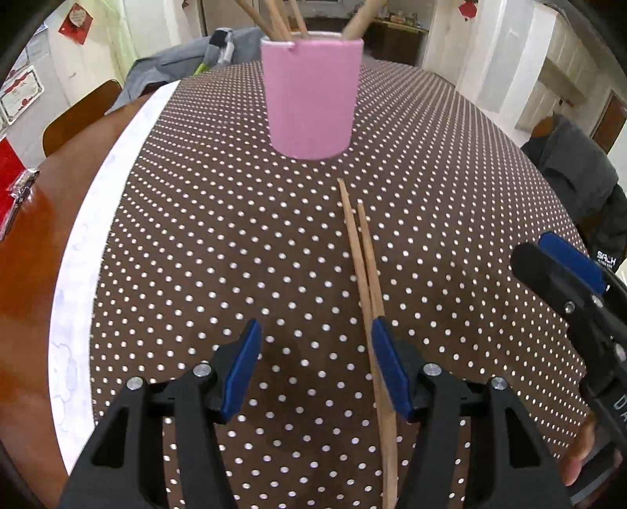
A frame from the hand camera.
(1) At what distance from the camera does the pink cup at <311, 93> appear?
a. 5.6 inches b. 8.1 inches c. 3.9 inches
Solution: a.
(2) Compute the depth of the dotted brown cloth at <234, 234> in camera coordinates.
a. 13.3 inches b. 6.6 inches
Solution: b.
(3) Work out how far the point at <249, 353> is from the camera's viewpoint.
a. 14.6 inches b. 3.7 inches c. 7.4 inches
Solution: b.
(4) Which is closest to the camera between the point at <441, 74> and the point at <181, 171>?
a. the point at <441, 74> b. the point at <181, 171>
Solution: b.
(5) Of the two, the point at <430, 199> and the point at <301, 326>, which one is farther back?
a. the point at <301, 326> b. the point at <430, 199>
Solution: b.
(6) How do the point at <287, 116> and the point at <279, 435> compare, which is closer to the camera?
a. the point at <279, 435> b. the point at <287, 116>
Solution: a.
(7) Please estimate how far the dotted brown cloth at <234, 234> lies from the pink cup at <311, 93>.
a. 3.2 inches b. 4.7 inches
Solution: b.
